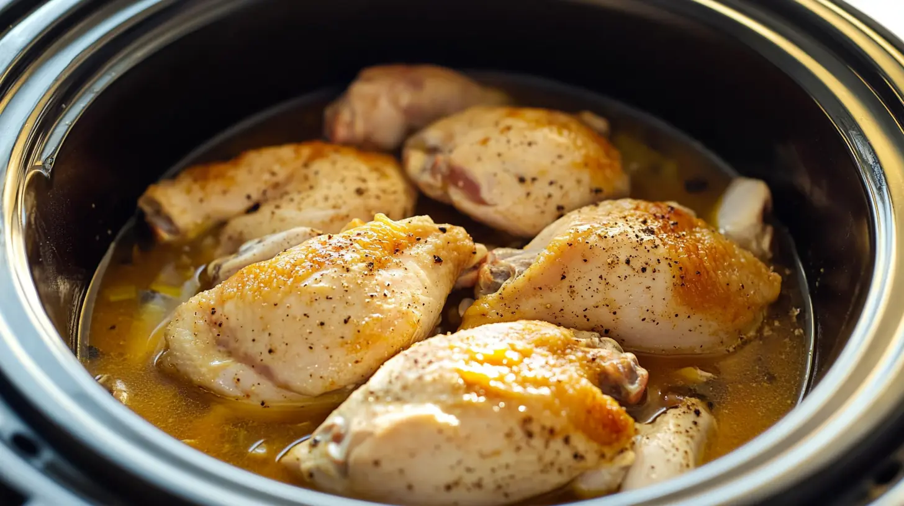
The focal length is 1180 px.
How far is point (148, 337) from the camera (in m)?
0.44
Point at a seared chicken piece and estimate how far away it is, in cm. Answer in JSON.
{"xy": [320, 310], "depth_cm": 39.9}
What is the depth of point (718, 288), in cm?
42.7
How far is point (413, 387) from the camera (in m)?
0.37
